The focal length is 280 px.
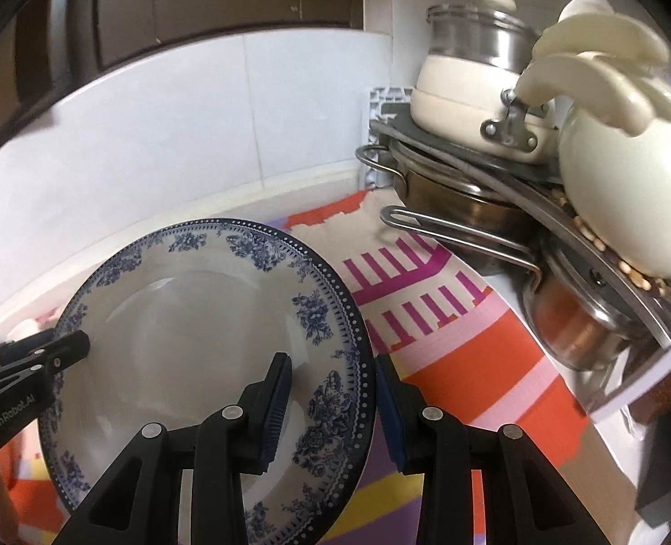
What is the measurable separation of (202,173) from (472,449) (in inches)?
12.97

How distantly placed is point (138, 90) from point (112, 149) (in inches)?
2.65

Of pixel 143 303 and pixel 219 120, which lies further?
pixel 219 120

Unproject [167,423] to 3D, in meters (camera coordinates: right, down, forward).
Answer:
(-0.080, 0.071, 0.100)

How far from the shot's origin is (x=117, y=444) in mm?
85

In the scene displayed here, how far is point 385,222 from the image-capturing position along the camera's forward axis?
23.2 cm

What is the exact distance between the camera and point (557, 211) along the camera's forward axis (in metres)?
0.155

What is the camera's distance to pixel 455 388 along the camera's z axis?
0.628ft

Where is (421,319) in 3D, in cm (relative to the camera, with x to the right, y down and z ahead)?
(7.8, 4.2, 24.1)

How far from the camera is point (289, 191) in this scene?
331 millimetres

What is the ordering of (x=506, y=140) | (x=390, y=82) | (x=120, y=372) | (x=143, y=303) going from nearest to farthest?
(x=120, y=372)
(x=143, y=303)
(x=506, y=140)
(x=390, y=82)

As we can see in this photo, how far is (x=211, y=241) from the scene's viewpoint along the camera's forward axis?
16.4 cm

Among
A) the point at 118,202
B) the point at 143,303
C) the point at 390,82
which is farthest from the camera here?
the point at 390,82

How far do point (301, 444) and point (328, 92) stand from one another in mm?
336

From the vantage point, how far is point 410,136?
248 mm

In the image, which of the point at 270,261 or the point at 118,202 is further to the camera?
the point at 118,202

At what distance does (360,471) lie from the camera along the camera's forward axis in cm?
8.2

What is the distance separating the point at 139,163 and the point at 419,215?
11.55 inches

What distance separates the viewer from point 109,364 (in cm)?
11.4

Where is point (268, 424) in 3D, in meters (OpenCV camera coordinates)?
(-0.020, 0.044, 0.071)

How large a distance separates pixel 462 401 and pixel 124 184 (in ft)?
1.276

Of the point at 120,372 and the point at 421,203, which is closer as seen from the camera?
the point at 120,372

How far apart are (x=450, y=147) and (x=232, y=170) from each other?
23.5 cm
